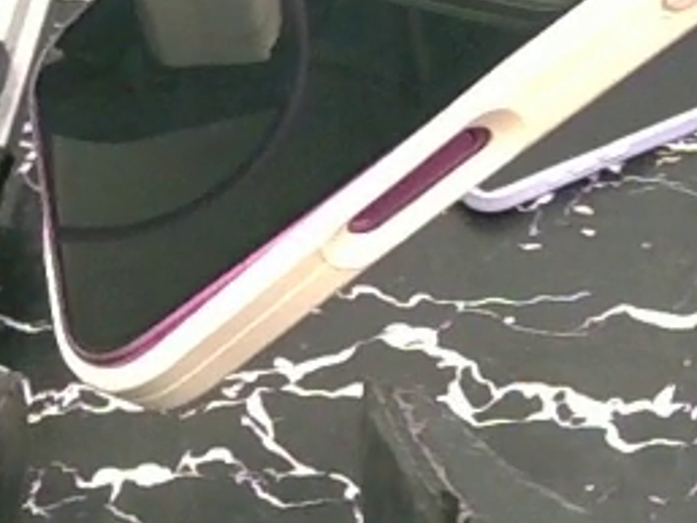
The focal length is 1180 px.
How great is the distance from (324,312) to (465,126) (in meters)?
0.34

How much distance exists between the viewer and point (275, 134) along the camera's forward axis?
0.471ft

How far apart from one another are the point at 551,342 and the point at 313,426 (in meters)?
0.09

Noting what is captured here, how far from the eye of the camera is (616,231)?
0.47 metres

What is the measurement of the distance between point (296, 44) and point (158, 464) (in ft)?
1.00

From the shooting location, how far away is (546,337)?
1.467ft

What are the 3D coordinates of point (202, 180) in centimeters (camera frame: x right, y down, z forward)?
(-1.9, -1.0, 14.8)

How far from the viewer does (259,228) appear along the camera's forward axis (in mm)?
138

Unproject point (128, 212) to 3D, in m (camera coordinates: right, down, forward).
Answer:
(-0.029, -0.006, 0.154)

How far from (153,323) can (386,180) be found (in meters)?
0.04

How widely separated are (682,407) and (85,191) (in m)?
0.31

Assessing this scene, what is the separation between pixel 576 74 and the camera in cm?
12.6

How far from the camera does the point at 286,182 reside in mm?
139

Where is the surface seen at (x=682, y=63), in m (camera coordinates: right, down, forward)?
(0.141, -0.085, 0.515)

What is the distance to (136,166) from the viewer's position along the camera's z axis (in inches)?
6.20

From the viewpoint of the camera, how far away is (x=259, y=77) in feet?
0.49

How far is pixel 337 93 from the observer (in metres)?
0.14
